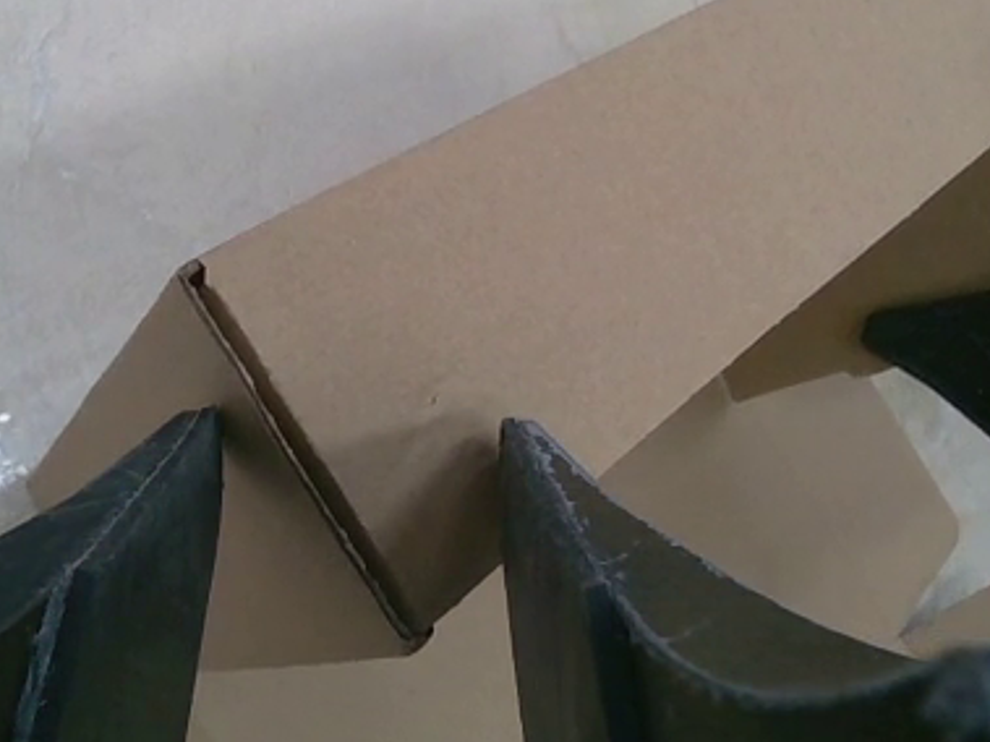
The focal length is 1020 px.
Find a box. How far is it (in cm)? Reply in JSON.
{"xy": [881, 124], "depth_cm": 20.6}
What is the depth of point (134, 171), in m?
0.330
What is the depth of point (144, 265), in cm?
32.2
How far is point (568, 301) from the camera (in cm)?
16.0
